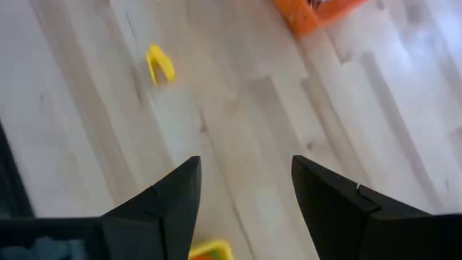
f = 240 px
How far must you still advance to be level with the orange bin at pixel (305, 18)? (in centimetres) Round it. To be level with the orange bin, the gripper must still advance 16 cm.
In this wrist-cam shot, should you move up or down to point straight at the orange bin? Aiming the end effector at the orange bin requires, in the camera image, a move up.
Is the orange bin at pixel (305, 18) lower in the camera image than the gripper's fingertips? No.
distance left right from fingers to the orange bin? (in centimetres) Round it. Seen from the wrist camera, the orange bin is offset from the fingertips by 7 cm to the right.
